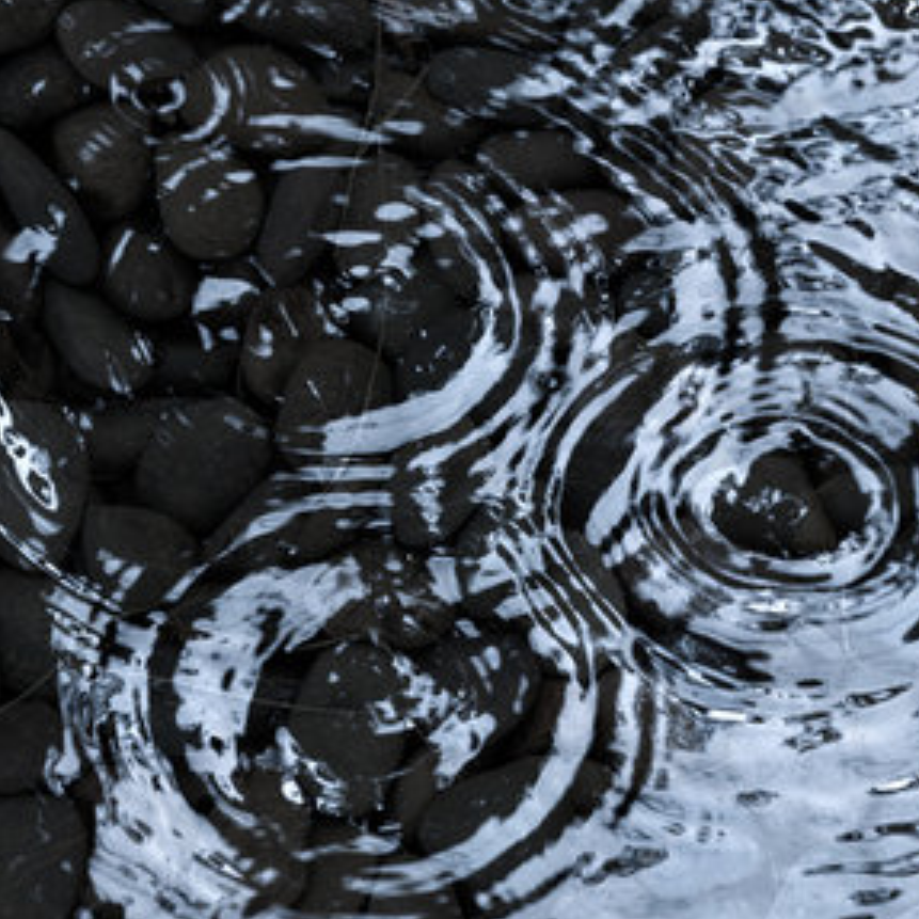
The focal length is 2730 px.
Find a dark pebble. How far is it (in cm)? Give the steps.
Position in the image: (350, 725)
Opposite edges: (344, 811), (357, 645)
Size in pixels = sqrt((357 - 344)^2 + (811 - 645)^2) = 167 px
True size ≈ 3.9 cm
Depth = focal length * true size / size in pixels = 2730 * 3.9 / 167 = 63.8 cm
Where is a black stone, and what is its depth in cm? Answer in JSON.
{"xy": [43, 206], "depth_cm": 66.5}
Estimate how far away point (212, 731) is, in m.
0.644
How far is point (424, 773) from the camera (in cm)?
64.1
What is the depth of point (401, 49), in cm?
69.4
